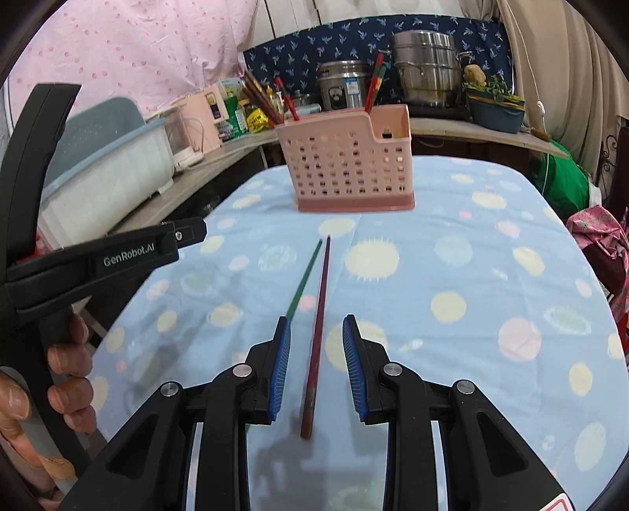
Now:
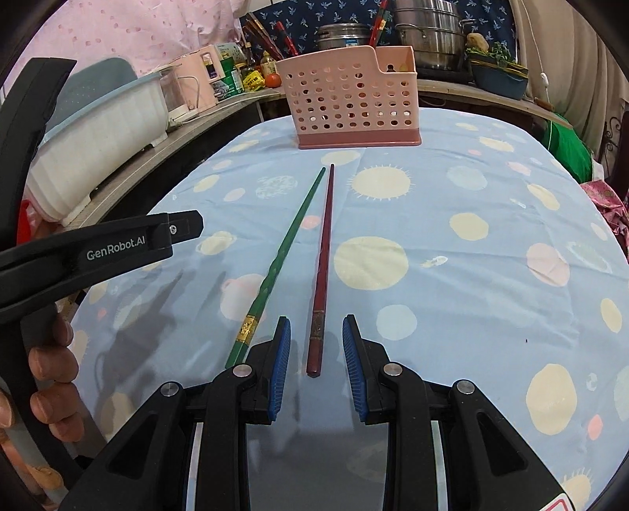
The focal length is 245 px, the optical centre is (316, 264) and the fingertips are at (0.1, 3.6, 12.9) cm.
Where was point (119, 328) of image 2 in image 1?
[137, 382]
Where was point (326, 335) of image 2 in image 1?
[316, 407]
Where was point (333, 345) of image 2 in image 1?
[321, 416]
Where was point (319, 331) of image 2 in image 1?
[311, 404]
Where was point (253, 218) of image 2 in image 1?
[256, 293]
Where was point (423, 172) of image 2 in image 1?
[413, 246]
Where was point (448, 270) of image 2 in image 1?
[422, 354]
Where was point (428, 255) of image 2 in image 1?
[406, 339]
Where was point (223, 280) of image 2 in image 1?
[231, 352]
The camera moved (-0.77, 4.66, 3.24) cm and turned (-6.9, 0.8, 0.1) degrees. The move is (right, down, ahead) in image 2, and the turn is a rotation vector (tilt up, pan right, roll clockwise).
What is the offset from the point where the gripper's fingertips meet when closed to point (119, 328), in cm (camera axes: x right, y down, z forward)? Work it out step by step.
Match in image 1: (137, 382)
Lens distortion: too large to triangulate
Depth: about 17.5 cm
Right of the camera: about -19.3 cm
Down from the camera: about 6.3 cm
Offset = (right, down, depth) - fingertips = (-19.3, 6.3, 17.5) - (0.1, 3.6, 12.9) = (-19.4, 2.7, 4.6) cm
If I closed now, would that point be between the fingertips? no
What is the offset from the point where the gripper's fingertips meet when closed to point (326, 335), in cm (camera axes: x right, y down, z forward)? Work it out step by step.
Match in image 1: (316, 407)
Lens distortion: too large to triangulate
Depth: about 14.0 cm
Right of the camera = (x - centre x) * depth / focal length = (326 - 316) * 14.0 / 245 = 0.6 cm
Down from the camera = (y - centre y) * depth / focal length = (335 - 264) * 14.0 / 245 = 4.1 cm
Offset = (right, down, depth) - fingertips = (0.6, 4.1, 14.0) - (0.1, 3.6, 12.9) = (0.5, 0.5, 1.1) cm
If I closed now, would that point be between the fingertips? maybe
